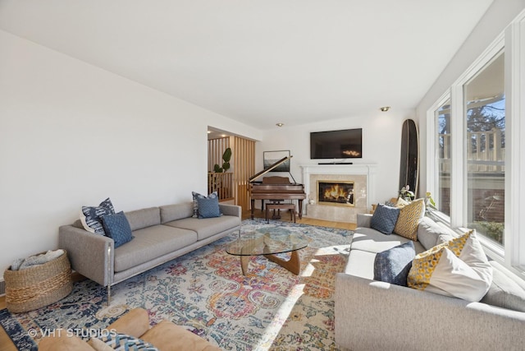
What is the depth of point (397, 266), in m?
1.307
